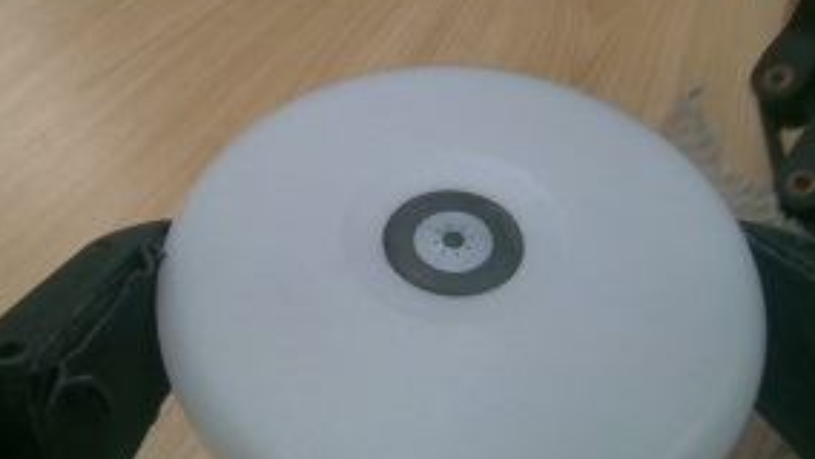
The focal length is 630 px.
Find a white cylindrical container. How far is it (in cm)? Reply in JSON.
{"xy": [460, 305], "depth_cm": 7.1}
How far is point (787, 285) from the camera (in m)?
0.077
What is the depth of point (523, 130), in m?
0.089
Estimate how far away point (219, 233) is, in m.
0.079
